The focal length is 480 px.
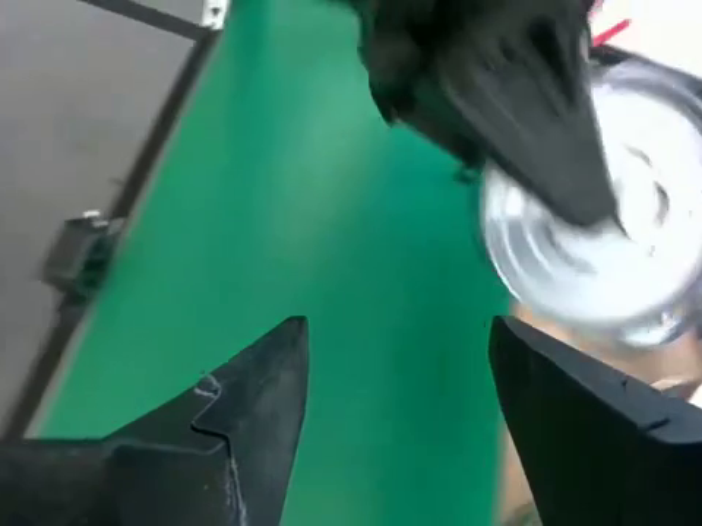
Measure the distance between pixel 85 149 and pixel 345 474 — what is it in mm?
1297

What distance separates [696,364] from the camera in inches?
12.62

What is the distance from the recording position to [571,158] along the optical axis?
15.7 centimetres

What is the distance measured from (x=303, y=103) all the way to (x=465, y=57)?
1.377 feet

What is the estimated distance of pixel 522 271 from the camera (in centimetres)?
17.7

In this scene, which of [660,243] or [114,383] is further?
[114,383]

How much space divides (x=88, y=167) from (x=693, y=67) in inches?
54.53

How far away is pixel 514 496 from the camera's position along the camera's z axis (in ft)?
0.906

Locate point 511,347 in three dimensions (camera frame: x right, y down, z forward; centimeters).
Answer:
(3.2, 1.7, 9.5)

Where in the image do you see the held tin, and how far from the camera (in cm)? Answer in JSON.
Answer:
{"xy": [647, 190], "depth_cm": 17.9}

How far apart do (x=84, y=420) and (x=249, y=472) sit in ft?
1.247

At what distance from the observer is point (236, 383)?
73 millimetres

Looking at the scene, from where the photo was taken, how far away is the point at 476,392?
445 mm

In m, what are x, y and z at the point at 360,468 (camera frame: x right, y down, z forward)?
(0.008, 0.173, 0.400)

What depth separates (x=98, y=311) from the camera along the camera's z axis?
1.346 ft

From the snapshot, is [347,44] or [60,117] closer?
[347,44]

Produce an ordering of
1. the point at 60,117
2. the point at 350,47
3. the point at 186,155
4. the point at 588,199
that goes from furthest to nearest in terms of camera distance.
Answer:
the point at 60,117 → the point at 350,47 → the point at 186,155 → the point at 588,199

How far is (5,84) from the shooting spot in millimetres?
1376
